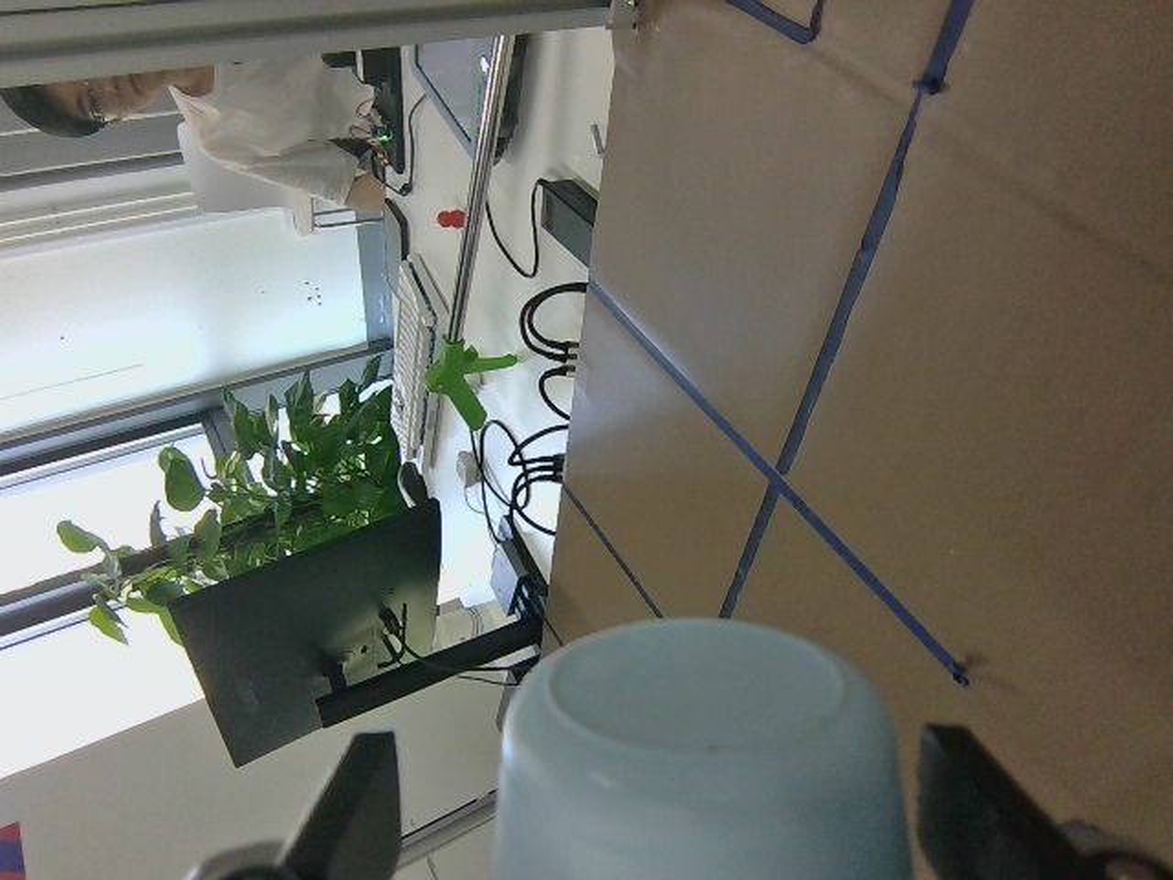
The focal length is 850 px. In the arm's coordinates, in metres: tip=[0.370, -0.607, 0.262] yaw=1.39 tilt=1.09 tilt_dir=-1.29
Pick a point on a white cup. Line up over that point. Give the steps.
White cup: pixel (682, 750)
Where the gripper would land: (652, 746)
Gap right in the image ~ 0.025 m
Gap up in the image ~ 0.031 m
Image right, in the arm's axes = (cos(yaw), sin(yaw)) = (cos(1.39), sin(1.39)) = (0.180, 0.984)
Image up, in the arm's axes = (-sin(yaw), cos(yaw)) = (-0.984, 0.180)
Move = gap right * image right + gap up * image up = 0.025 * (0.180, 0.984) + 0.031 * (-0.984, 0.180) = (-0.026, 0.030) m
Target = tip + move = (0.370, -0.607) + (-0.026, 0.030) = (0.344, -0.577) m
Distance to move = sqrt((-0.026)**2 + 0.030**2) = 0.040 m
Lined up to begin with (within 0.02 m)? 0.040 >= 0.02, so no
